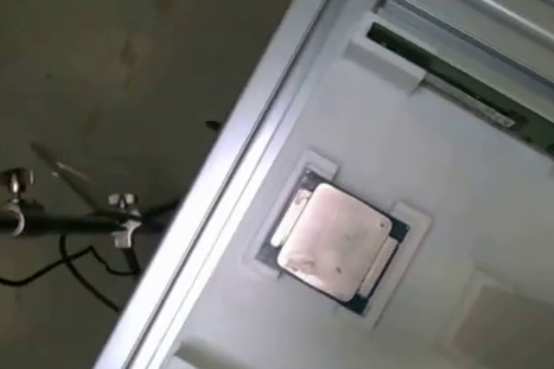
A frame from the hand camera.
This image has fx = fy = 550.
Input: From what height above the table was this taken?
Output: 10.0 in
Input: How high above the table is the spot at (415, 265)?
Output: 0.0 in
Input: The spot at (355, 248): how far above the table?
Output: 0.6 in
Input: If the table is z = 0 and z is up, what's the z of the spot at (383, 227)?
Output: 0.6 in
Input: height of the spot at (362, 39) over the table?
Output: 1.1 in
